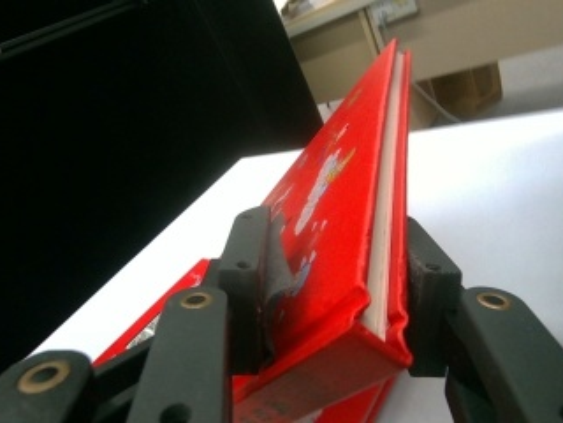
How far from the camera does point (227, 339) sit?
0.060 m

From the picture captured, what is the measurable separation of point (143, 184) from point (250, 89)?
563mm

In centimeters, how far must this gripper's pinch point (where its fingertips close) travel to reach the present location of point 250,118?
151.2

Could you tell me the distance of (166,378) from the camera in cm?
5.1

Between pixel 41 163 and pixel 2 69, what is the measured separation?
25.6 cm

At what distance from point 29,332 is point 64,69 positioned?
0.752 meters

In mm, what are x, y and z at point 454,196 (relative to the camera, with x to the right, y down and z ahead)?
(152, -13, 331)

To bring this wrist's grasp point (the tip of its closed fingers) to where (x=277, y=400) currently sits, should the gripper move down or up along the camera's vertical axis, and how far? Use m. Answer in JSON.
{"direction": "down", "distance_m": 0.033}

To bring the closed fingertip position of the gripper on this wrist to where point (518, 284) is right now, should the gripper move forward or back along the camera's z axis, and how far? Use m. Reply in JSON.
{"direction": "forward", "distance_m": 0.123}

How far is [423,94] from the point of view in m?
1.709

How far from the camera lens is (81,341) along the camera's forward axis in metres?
0.414

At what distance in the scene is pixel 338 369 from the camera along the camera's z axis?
0.221 feet

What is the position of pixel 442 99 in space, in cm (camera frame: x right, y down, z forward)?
(78.1, -54.2, 183.6)

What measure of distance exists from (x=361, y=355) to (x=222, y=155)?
153.1cm

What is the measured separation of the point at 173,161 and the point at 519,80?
179.1 cm

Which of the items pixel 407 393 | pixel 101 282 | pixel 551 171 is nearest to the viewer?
pixel 407 393

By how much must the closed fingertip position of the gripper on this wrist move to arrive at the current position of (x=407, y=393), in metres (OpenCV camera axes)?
(0.060, 0.095, 0.098)

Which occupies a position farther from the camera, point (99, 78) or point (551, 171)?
point (99, 78)

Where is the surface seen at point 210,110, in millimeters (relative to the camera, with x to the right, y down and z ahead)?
(-280, -399, 1512)

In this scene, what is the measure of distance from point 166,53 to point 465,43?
108.4cm

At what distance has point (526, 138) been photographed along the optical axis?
1.155ft

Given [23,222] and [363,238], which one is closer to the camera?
[363,238]

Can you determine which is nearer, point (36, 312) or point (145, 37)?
point (36, 312)

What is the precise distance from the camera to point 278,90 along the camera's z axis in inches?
58.76

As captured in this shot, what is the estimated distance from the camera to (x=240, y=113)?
1561 millimetres

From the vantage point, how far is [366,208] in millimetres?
83

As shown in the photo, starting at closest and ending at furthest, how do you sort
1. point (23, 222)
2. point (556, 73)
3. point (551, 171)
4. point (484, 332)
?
point (484, 332) → point (551, 171) → point (23, 222) → point (556, 73)
